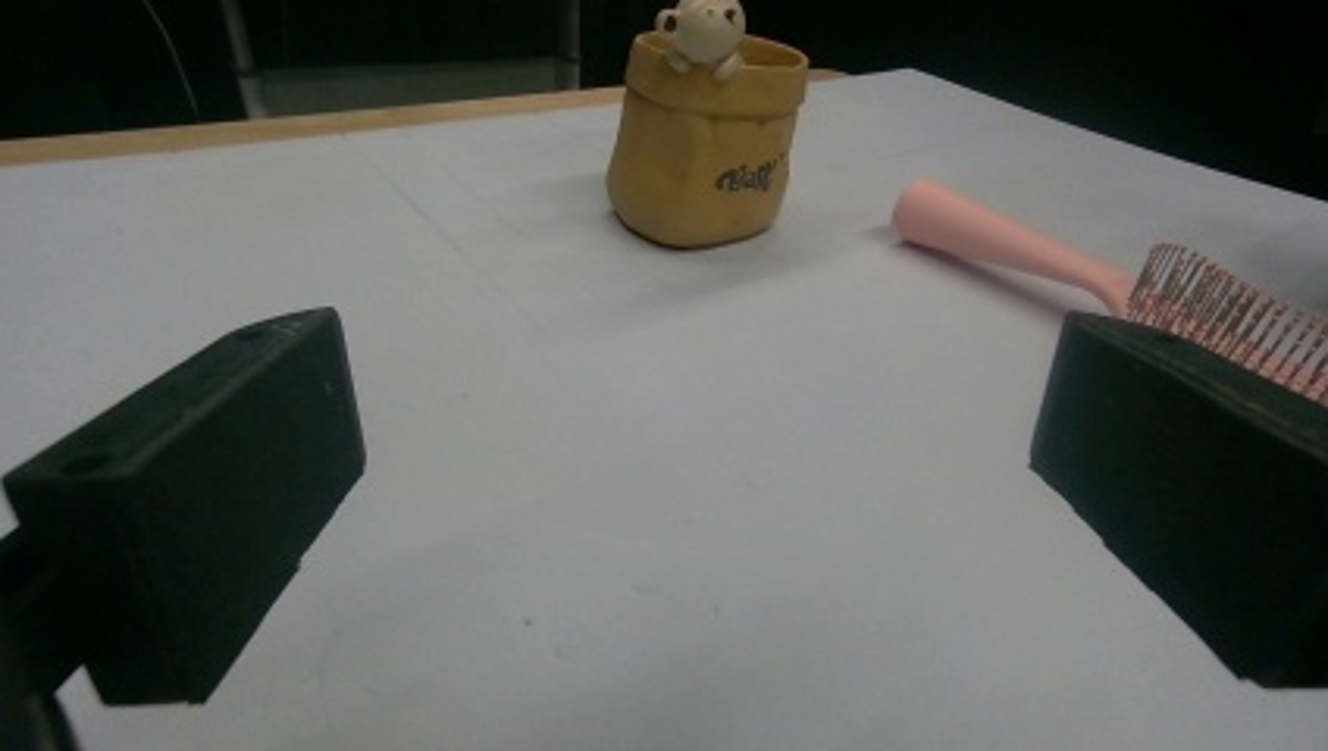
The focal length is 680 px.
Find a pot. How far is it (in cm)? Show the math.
Location: (706, 142)
Opposite edges: (622, 109), (791, 141)
Apparent size = sqrt((791 - 622)**2 + (141 - 109)**2) = 172 px
Physical size ~ 7.5 cm
Depth = focal length * physical size / apparent size = 680 * 7.5 / 172 = 29.7 cm
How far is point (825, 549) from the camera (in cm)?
17.7
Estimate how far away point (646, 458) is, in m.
0.196
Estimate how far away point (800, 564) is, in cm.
17.1
